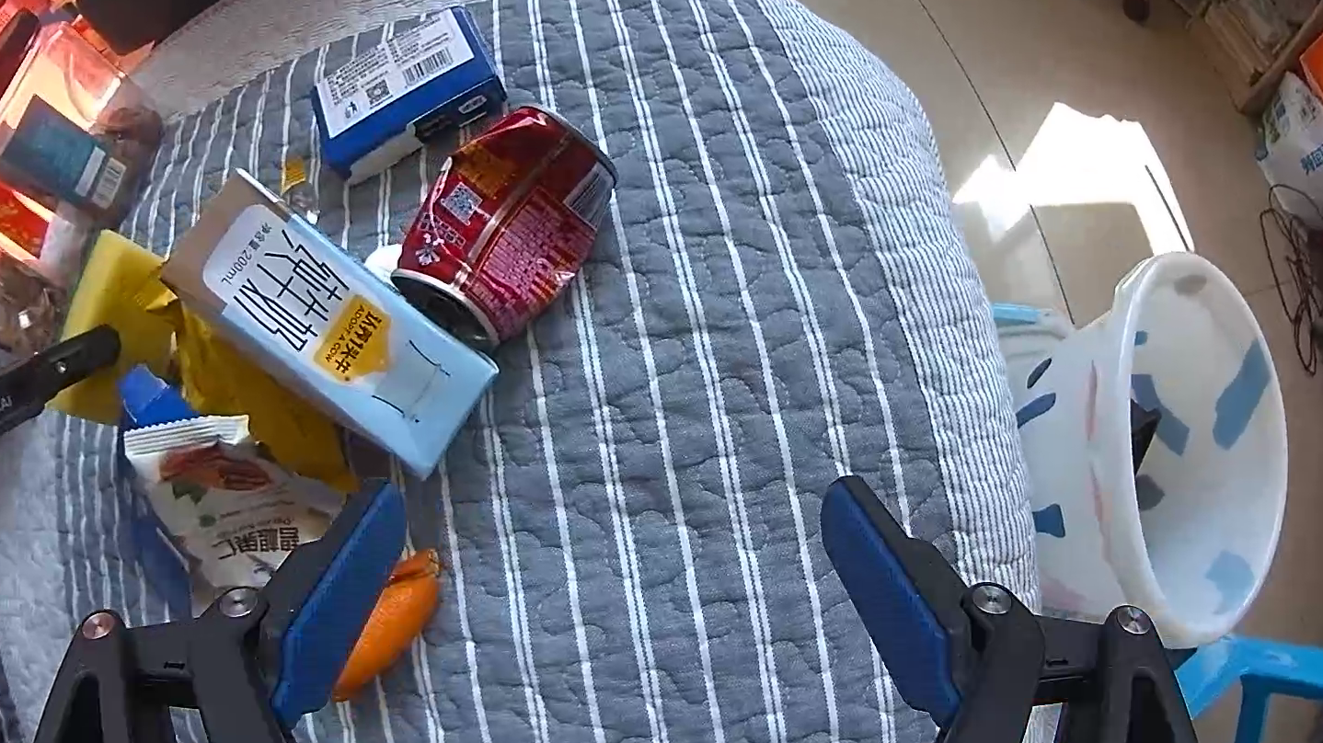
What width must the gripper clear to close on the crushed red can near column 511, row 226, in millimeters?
64 millimeters
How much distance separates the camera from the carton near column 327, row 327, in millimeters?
169 millimeters
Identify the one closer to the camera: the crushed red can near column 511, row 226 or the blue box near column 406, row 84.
the crushed red can
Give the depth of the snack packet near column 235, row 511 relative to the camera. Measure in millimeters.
176 millimeters
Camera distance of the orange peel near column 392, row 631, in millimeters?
174 millimeters
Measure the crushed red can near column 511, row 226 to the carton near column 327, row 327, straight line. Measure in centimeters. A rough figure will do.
8 centimeters
